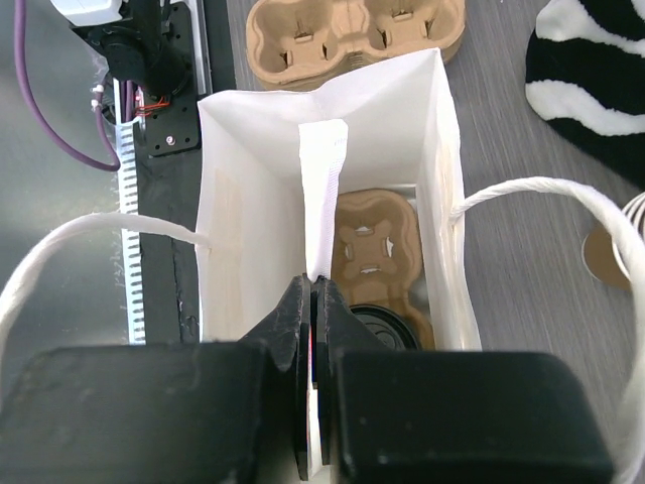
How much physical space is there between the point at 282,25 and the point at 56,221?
1.222 feet

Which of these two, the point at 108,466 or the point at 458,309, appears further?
the point at 458,309

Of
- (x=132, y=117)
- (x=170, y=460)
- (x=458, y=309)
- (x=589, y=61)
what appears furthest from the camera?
(x=132, y=117)

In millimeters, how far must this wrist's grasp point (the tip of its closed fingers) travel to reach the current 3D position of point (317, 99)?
83

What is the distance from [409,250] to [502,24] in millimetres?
273

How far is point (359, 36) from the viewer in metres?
0.379

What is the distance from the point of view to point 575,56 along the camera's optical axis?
0.363 meters

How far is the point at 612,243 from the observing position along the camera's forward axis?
0.302 metres

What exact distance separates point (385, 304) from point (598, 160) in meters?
0.257

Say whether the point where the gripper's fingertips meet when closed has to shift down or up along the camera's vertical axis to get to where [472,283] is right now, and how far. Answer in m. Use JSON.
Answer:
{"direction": "down", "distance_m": 0.025}

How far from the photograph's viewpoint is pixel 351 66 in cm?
39.5

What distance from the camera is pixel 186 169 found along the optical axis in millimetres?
475

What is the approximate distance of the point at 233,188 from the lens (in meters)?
0.194

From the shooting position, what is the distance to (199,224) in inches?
6.51

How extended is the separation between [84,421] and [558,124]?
17.94 inches

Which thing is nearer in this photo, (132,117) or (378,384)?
(378,384)

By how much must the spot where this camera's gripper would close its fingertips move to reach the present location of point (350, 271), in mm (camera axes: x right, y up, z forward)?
(29, -12, 250)

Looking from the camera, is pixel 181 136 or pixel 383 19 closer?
pixel 383 19

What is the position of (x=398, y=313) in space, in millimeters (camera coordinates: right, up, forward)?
(71, -68, 379)

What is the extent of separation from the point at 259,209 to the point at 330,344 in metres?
0.150

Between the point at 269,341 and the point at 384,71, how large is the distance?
127mm

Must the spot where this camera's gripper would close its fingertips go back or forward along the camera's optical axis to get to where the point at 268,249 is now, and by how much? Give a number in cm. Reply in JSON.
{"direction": "forward", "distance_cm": 9.4}

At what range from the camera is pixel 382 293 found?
38.7 centimetres

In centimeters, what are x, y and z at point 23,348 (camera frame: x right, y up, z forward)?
(-37.6, -13.3, 48.8)

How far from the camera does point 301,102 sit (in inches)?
6.82

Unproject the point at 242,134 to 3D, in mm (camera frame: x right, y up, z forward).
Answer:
(-39, 52, 190)

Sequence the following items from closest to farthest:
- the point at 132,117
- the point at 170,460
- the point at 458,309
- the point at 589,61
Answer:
1. the point at 170,460
2. the point at 458,309
3. the point at 589,61
4. the point at 132,117
